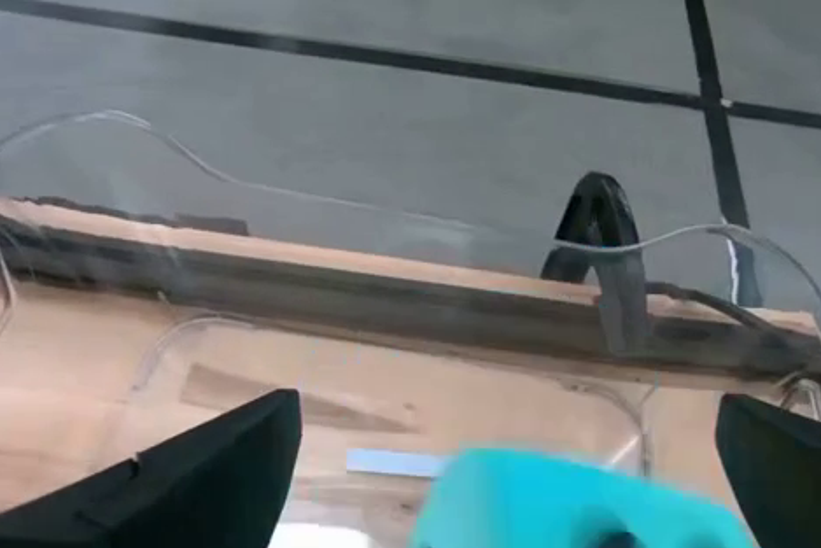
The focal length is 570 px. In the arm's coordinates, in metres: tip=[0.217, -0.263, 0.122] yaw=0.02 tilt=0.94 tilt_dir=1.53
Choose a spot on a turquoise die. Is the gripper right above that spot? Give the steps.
Turquoise die: at (557, 545)
Where the gripper would land: (482, 491)
Error right in the image ≈ 0.019 m
Error up in the image ≈ -0.014 m
Image right, in the arm's axes = (cos(yaw), sin(yaw)) = (cos(0.02), sin(0.02)) = (1.000, 0.020)
Image up, in the arm's axes = (-sin(yaw), cos(yaw)) = (-0.020, 1.000)
Move = error right × image right + error up × image up = 0.019 × (1.000, 0.020) + (-0.014) × (-0.020, 1.000) = (0.019, -0.014) m
Goal = tip + move = (0.217, -0.263) + (0.019, -0.014) = (0.236, -0.277) m
Distance to move = √(0.019² + (-0.014)²) = 0.024 m
Lined up (within 0.02 m)? 0.024 ≥ 0.02, so no
